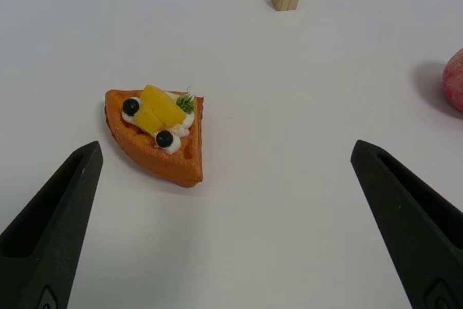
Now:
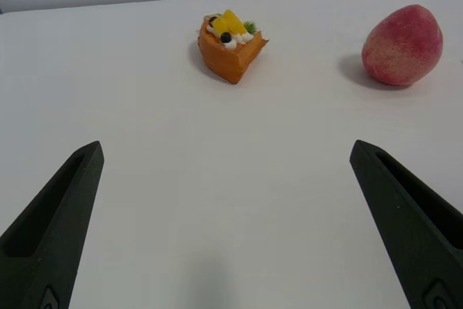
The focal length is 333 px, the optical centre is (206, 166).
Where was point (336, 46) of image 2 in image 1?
[417, 47]
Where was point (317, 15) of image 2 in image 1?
out of view
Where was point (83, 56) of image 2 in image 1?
[137, 9]
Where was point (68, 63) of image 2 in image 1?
[120, 16]
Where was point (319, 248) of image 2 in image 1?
[348, 295]
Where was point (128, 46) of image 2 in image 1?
[186, 3]
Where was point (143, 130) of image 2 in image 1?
hidden
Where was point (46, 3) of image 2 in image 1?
out of view
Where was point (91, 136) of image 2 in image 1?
hidden
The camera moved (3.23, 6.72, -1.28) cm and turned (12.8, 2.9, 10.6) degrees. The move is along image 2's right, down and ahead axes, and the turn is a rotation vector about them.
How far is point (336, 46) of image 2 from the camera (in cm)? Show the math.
Same point in image 1: (417, 47)
Lens distortion: small
Corrected for the turn = (417, 47) rotated by (-12.8, -2.9, -10.6) degrees = (366, 96)
Parallax in y = 96 - 46 = 50 px
Pixels from centre = 96 - 166 = -70 px
Depth = (focal length · move down - pixels from centre · move ahead) / parallax = (333 · 6.72 - (-70) · (-1.28)) / 50 = (2237.76 - 89.6) / 50 = 2148.16 / 50 = 43.0 cm
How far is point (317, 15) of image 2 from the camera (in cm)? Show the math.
Same point in image 1: out of view, so can't triangulate
Depth ≈ 50.0 cm
